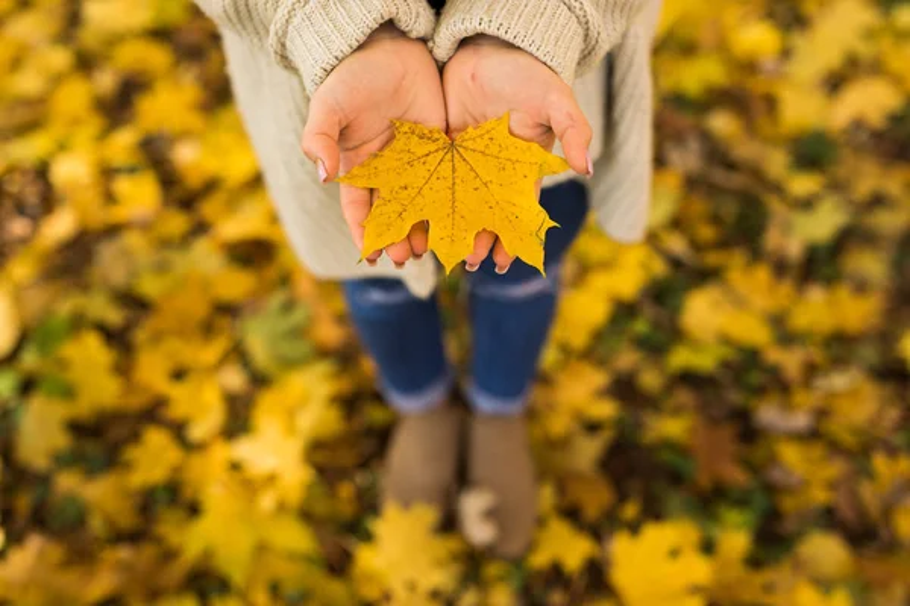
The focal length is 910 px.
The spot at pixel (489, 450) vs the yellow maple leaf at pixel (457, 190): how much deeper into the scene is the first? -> roughly 20.0 inches
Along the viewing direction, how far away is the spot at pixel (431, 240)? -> roughly 26.8 inches
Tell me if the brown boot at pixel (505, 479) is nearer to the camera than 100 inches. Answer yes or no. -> yes
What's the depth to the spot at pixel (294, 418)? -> roughly 50.8 inches
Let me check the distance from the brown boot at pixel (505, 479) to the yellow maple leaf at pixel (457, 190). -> roughly 23.3 inches
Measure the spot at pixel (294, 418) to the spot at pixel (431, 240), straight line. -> roughly 26.7 inches
